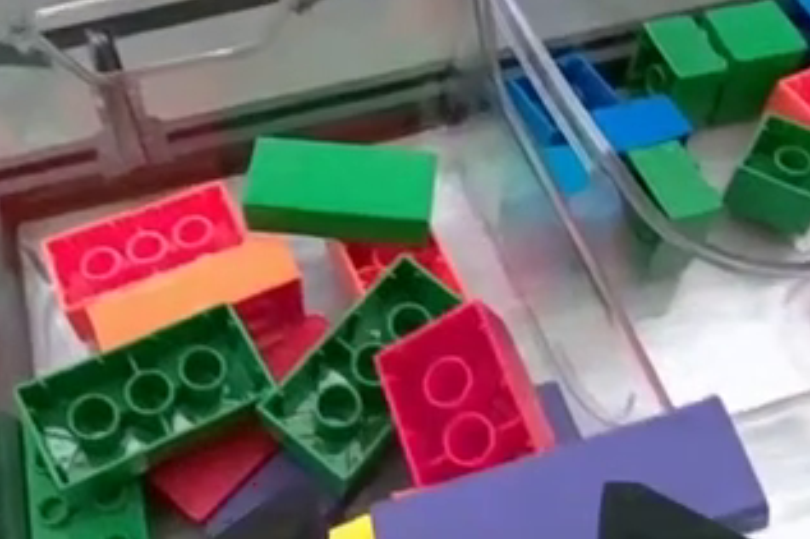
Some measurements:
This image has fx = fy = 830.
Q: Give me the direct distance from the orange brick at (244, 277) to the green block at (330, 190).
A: Around 0.040 m, point to point.
